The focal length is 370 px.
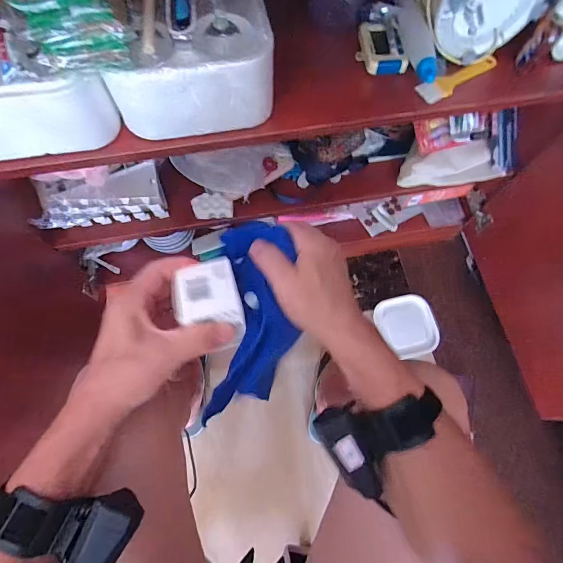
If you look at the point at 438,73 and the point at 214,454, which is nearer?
the point at 438,73

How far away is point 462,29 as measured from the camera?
1.600 feet

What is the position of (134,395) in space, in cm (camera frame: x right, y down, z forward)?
(-11.2, 8.7, 28.0)

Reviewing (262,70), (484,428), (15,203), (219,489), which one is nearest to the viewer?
(262,70)

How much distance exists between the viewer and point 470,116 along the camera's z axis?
664mm

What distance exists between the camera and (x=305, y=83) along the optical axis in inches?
19.84

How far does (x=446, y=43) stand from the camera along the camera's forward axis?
1.620 feet

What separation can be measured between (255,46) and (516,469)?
101.9 centimetres

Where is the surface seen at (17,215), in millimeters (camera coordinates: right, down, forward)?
(-391, -97, 546)

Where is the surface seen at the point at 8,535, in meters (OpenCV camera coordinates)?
(-0.182, 0.170, 0.246)

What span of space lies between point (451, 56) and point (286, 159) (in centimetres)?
28.0

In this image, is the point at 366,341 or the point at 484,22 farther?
the point at 484,22

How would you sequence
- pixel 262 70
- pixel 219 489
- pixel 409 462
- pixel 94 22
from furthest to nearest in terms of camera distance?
1. pixel 219 489
2. pixel 262 70
3. pixel 94 22
4. pixel 409 462

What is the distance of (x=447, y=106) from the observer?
0.499 m

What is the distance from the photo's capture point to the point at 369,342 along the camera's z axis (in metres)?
0.308

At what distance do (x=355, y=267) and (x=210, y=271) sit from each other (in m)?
0.664

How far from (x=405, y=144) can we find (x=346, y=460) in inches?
24.01

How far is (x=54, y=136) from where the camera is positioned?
43.8 cm

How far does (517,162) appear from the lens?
0.705m

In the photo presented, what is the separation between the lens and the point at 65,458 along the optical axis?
0.268 meters

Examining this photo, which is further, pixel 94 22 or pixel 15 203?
pixel 15 203

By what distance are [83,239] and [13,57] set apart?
33.4 centimetres

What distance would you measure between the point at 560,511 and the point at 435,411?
2.587 ft
